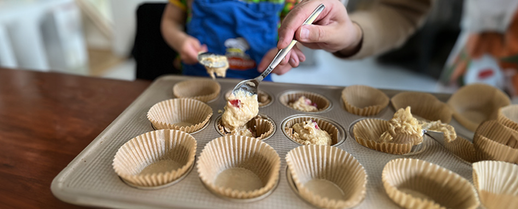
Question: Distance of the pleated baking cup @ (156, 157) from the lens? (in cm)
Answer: 30.1 cm

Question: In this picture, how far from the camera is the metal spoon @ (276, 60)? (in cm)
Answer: 32.2 cm

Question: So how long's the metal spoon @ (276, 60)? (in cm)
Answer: 13.0 cm

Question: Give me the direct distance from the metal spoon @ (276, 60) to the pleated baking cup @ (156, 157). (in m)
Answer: 0.146 m

